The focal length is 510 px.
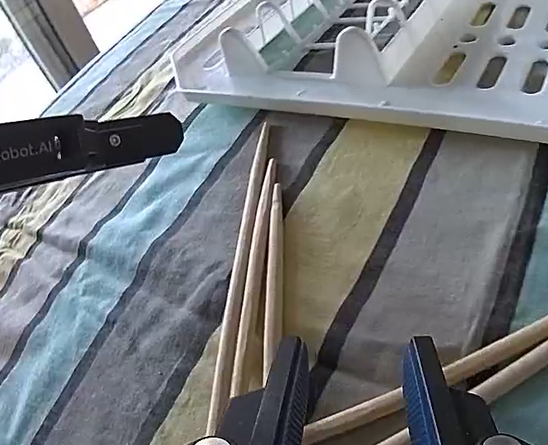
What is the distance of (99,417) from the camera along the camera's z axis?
7.32 inches

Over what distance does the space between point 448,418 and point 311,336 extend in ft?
0.30

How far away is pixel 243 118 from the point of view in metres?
0.28

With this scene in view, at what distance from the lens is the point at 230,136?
277mm

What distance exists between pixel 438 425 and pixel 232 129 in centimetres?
22.4

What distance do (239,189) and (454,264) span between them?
0.370 ft

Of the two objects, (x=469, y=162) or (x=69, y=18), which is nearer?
(x=469, y=162)

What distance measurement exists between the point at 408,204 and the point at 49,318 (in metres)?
0.18

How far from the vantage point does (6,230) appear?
314 mm

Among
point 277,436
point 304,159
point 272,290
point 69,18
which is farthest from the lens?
point 69,18

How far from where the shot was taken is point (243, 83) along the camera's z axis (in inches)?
11.42

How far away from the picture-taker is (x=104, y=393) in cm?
19.2

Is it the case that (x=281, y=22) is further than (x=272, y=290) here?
Yes

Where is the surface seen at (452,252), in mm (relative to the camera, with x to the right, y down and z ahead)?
(64, 11, 175)

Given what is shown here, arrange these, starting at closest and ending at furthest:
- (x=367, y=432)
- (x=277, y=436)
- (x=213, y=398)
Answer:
(x=277, y=436)
(x=367, y=432)
(x=213, y=398)

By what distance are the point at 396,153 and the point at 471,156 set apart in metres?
0.04

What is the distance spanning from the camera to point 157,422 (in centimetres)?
17.5

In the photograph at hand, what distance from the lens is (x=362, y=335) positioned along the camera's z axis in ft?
0.55

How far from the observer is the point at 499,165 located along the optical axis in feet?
0.63

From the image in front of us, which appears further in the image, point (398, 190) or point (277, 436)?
point (398, 190)

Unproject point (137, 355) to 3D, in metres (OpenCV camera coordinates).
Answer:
(-0.057, 0.054, 0.199)

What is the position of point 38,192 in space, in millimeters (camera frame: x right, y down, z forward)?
(-167, -21, 330)

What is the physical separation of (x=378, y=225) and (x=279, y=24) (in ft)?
0.59
